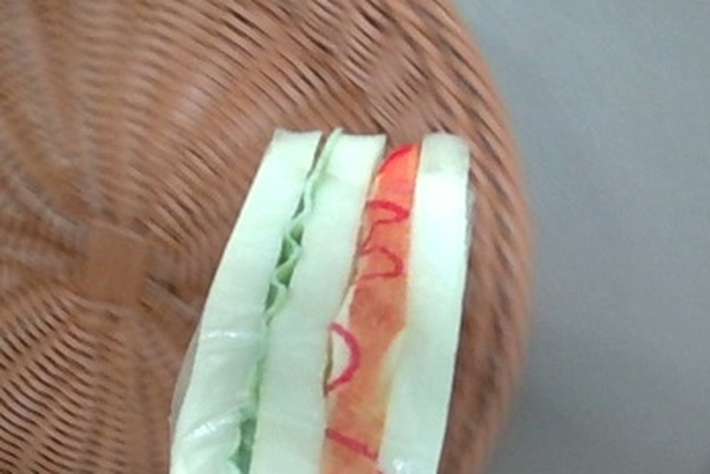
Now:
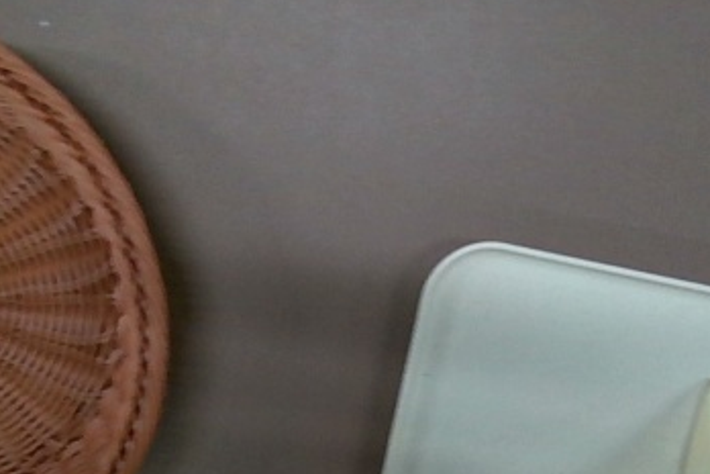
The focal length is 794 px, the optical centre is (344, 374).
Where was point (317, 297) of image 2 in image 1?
[639, 416]
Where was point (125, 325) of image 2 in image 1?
hidden
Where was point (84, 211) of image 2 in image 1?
hidden
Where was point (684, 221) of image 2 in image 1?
out of view
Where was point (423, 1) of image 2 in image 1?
out of view
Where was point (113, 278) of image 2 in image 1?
hidden
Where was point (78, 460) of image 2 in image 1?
out of view
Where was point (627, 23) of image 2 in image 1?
out of view
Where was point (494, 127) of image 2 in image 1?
out of view
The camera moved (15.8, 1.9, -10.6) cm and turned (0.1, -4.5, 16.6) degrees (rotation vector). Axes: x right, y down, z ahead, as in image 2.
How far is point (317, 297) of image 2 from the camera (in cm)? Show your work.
In image 1: (639, 416)
Lens distortion: small
Corrected for the turn = (639, 416) rotated by (-0.1, 4.5, -16.6) degrees = (711, 321)
Parallax in x = 711 - 317 = 394 px
Pixels from centre = 711 - 344 = 367 px
Depth = (focal length × move right - pixels from centre × move ahead) / parallax = (794 × 15.8 - 367 × (-10.6)) / 394 = (12545.2 - (-3890.2)) / 394 = 16435.4 / 394 = 41.7 cm
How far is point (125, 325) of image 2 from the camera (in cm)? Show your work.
In image 1: hidden, so can't triangulate
Estimated depth ≈ 37.3 cm
